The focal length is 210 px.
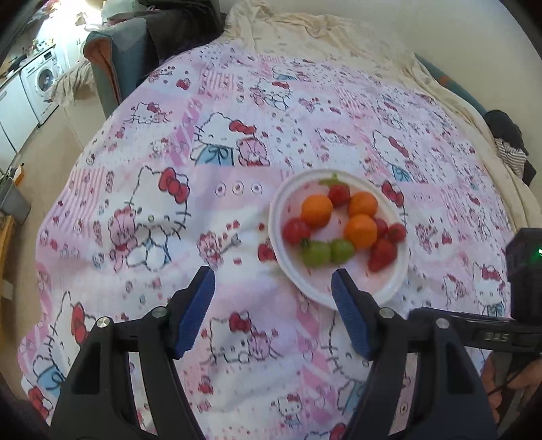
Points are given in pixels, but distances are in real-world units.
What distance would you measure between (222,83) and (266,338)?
0.45 meters

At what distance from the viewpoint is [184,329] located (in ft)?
0.23

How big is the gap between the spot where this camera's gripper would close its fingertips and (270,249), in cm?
9.6

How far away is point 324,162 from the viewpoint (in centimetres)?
30.5

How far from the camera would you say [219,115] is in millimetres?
316

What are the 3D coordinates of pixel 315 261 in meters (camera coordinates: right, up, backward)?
(0.046, -0.048, -0.220)

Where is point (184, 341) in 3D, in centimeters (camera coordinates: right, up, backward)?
(-3.4, -4.8, -6.6)

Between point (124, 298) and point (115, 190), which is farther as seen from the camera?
point (115, 190)

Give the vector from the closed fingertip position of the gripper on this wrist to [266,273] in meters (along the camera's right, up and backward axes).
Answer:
(-0.006, -0.022, -0.078)

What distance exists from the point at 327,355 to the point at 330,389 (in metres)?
0.04

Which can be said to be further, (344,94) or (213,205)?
(344,94)

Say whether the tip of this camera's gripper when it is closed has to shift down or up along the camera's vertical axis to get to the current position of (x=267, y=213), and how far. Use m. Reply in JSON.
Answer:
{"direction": "up", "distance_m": 0.039}

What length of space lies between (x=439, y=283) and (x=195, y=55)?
64.2 cm

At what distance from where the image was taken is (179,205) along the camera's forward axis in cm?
21.9

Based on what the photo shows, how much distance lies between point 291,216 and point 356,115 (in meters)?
0.32

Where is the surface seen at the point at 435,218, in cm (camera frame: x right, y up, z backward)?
(28.9, -0.2, -28.7)

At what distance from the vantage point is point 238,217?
0.24 meters

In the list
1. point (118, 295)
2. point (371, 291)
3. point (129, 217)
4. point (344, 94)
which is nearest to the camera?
point (118, 295)

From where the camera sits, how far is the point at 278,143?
31.0 cm

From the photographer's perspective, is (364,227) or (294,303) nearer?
(294,303)

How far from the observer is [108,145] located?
0.22 metres

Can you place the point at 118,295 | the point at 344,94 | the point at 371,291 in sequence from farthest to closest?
1. the point at 344,94
2. the point at 371,291
3. the point at 118,295

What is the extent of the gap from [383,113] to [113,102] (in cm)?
63.5

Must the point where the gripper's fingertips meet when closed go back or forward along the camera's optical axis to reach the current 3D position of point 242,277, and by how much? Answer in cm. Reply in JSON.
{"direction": "forward", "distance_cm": 7.1}

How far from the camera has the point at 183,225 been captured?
21.8 centimetres

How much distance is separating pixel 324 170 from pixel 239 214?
0.14 m

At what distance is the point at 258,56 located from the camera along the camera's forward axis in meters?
0.58
